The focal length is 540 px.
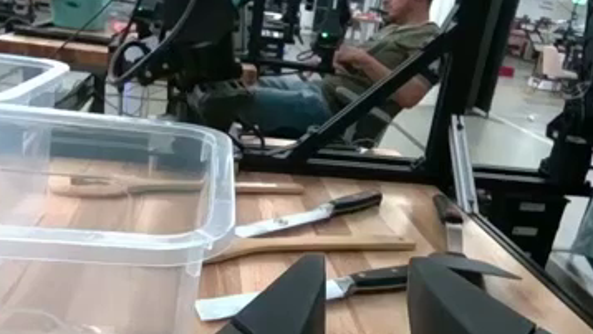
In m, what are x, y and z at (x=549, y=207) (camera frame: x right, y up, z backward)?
(0.527, -0.085, -1.088)

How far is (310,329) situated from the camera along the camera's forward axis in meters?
0.077

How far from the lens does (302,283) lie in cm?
9.0

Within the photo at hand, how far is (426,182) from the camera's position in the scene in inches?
35.84

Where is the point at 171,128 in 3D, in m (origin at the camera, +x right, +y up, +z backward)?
(-0.080, 0.025, -0.351)

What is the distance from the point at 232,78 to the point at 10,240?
1.304 ft

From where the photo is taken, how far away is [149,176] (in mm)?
361

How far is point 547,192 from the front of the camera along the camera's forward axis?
1.078m

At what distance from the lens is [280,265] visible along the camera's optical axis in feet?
1.701

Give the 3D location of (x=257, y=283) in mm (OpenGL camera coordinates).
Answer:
(-34, -105, -477)

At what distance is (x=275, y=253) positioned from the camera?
0.542m

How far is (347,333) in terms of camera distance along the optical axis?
417mm

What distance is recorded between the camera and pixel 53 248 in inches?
7.61
